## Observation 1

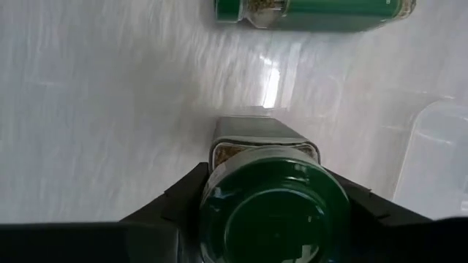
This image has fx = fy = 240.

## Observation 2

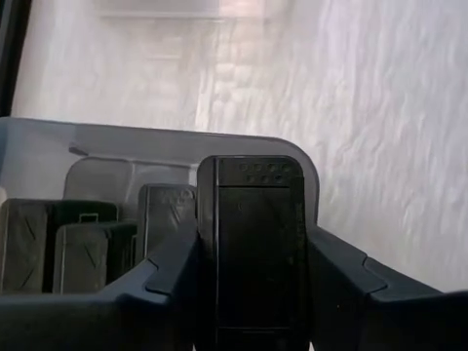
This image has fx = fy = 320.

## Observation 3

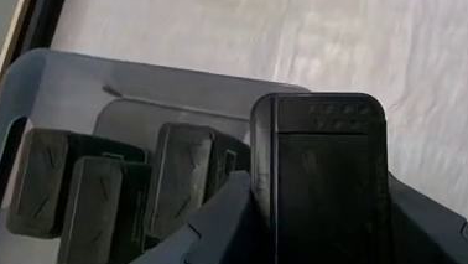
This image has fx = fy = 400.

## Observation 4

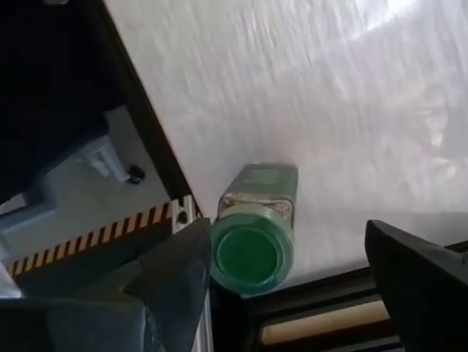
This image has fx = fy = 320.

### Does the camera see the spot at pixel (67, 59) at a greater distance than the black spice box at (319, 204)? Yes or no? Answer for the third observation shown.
Yes

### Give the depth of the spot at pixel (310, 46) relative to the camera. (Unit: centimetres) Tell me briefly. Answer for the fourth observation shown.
It's 21.3 cm away.

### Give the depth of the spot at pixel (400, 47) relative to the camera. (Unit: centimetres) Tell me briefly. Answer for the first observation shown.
The depth is 18.0 cm.

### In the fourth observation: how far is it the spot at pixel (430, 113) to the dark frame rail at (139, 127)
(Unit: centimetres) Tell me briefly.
They're about 21.6 cm apart.

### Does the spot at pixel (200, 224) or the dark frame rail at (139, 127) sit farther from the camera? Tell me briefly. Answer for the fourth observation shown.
The dark frame rail at (139, 127) is the more distant one.

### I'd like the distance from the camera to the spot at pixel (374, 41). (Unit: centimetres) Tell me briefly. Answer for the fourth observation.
Roughly 20.2 cm from the viewpoint.

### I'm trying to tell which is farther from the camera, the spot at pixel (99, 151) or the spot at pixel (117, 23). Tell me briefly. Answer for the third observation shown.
The spot at pixel (117, 23) is deeper.

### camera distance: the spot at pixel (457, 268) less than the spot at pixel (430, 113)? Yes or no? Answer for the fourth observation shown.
Yes

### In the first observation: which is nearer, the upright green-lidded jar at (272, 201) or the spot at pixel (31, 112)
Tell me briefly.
The upright green-lidded jar at (272, 201) is the nearer one.

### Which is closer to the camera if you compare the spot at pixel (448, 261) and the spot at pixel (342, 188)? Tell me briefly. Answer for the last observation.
The spot at pixel (448, 261), by the look of it.

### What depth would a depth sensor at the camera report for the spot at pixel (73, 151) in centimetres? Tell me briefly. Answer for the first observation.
Its depth is about 16.4 cm.

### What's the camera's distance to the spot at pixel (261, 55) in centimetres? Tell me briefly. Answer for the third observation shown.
29.4 cm, roughly.

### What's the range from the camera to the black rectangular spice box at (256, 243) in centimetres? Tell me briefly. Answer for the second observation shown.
Somewhere near 8.2 cm.

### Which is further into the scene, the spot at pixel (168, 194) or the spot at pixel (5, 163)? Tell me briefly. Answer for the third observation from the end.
I think the spot at pixel (5, 163).

